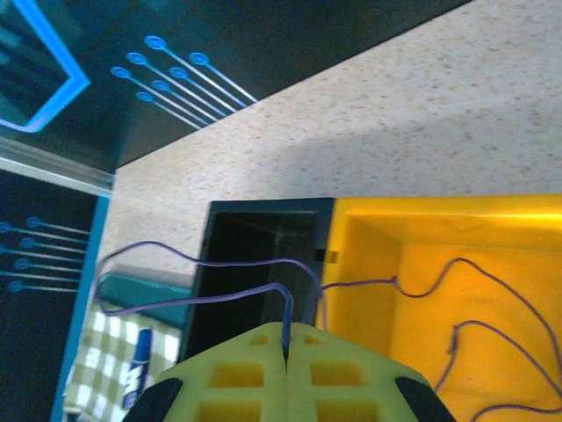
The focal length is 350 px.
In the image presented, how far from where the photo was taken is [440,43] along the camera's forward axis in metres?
0.270

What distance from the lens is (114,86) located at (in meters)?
0.404

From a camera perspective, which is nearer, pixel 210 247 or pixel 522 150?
pixel 522 150

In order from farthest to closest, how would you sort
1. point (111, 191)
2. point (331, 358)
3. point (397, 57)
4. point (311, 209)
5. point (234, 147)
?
point (111, 191)
point (234, 147)
point (397, 57)
point (311, 209)
point (331, 358)

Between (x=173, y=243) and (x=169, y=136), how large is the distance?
0.165 m

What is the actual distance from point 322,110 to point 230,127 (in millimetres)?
141

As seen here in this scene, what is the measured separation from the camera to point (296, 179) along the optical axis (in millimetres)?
334

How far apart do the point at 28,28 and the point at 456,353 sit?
45.4cm

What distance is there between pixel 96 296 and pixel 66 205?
219 millimetres

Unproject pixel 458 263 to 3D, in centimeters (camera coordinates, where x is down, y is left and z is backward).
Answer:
(3.1, -11.2, -21.7)

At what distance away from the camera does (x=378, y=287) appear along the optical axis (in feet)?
0.738

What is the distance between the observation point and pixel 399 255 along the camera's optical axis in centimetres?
23.9

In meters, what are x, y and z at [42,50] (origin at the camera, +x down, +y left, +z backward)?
(-0.171, 0.251, -0.356)

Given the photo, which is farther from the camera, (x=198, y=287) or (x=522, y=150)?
(x=198, y=287)

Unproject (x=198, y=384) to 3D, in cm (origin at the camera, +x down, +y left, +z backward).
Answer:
(3.1, 1.5, -6.2)

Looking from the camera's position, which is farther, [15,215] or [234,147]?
[15,215]

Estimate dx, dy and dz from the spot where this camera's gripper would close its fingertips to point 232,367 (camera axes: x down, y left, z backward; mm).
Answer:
(-2, 12, 21)

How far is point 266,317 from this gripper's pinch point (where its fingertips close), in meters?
0.221

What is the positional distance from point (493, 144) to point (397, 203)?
105 mm

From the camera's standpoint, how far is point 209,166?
43.8cm

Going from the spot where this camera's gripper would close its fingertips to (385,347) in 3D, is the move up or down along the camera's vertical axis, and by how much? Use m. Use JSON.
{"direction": "down", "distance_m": 0.053}

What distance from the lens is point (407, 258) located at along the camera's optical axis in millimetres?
239

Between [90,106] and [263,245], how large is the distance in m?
0.323

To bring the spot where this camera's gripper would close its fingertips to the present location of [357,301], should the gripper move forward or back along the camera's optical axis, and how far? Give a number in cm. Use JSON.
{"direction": "forward", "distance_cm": 11.4}

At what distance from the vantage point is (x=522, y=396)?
180 millimetres

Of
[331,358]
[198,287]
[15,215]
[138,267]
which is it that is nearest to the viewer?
[331,358]

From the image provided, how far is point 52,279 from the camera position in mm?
604
